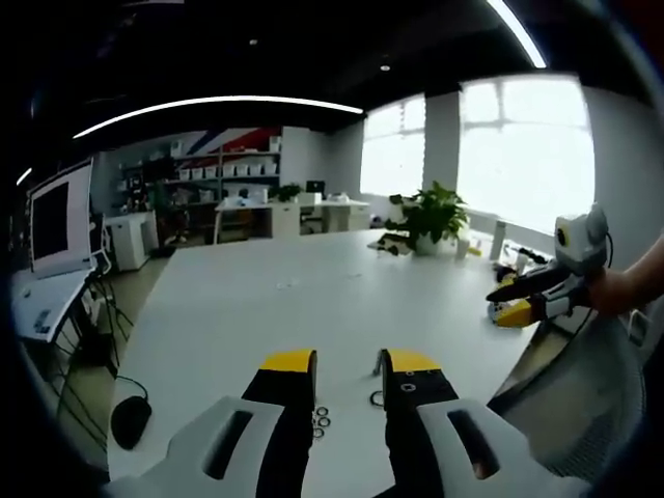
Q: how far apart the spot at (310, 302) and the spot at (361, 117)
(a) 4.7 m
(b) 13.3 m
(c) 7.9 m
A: (a)
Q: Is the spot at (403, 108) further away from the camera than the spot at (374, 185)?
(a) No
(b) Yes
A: (a)
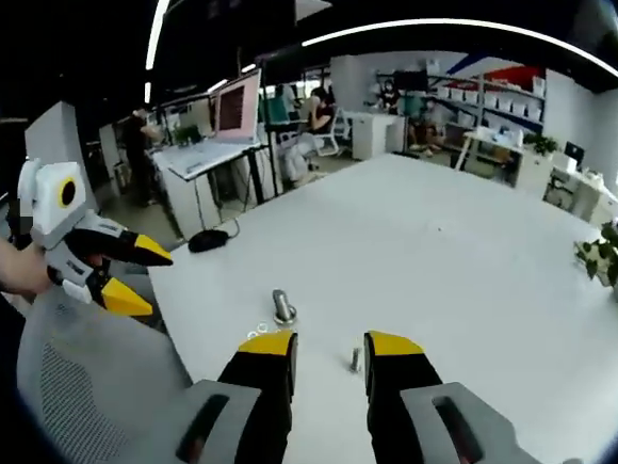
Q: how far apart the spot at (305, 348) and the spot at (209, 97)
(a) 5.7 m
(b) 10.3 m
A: (a)
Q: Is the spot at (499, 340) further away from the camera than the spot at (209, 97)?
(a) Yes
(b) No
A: (b)
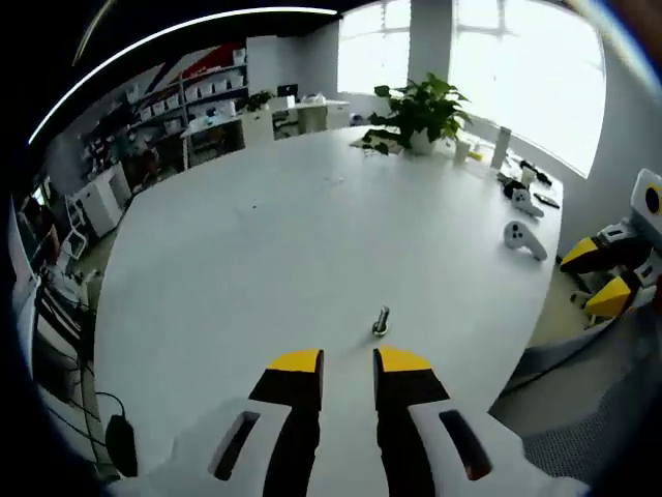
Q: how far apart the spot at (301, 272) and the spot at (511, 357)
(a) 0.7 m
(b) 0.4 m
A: (b)
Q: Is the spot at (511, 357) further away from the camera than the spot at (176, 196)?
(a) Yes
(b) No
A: (b)
